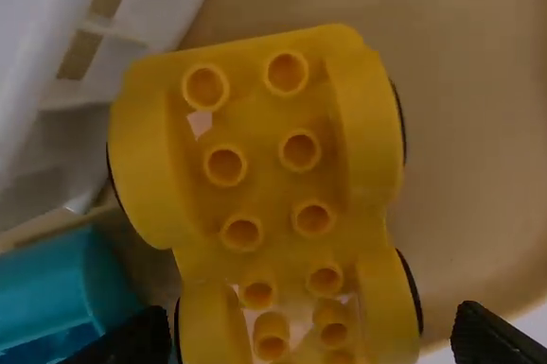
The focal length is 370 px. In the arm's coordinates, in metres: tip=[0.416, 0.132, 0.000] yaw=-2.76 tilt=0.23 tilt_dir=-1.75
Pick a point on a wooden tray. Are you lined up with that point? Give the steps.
Wooden tray: pixel (483, 102)
Going straight down, the gripper lands at: (312, 324)
Gap right in the image ≈ 0.052 m
Gap up in the image ≈ 0.055 m
Image right, in the arm's axes = (cos(yaw), sin(yaw)) = (cos(-2.76), sin(-2.76)) = (-0.928, -0.372)
Image up, in the arm's axes = (-sin(yaw), cos(yaw)) = (0.372, -0.928)
Move = gap right × image right + gap up × image up = 0.052 × (-0.928, -0.372) + 0.055 × (0.372, -0.928) = (-0.028, -0.070) m
Goal = tip + move = (0.416, 0.132) + (-0.028, -0.070) = (0.388, 0.062) m
Distance to move = √((-0.028)² + (-0.070)²) = 0.075 m
Lined up (within 0.02 m)? 0.075 ≥ 0.02, so no
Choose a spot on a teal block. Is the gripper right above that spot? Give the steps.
Teal block: pixel (57, 283)
Going straight down, the gripper lands at: (312, 324)
Gap right in the image ≈ -0.060 m
Gap up in the image ≈ 0.015 m
Image right, in the arm's axes = (cos(yaw), sin(yaw)) = (cos(-2.76), sin(-2.76)) = (-0.928, -0.372)
Image up, in the arm's axes = (-sin(yaw), cos(yaw)) = (0.372, -0.928)
Move = gap right × image right + gap up × image up = -0.060 × (-0.928, -0.372) + 0.015 × (0.372, -0.928) = (0.061, 0.008) m
Goal = tip + move = (0.416, 0.132) + (0.061, 0.008) = (0.477, 0.140) m
Distance to move = √(0.061² + 0.008²) = 0.062 m
Lined up (within 0.02 m)? 0.062 ≥ 0.02, so no
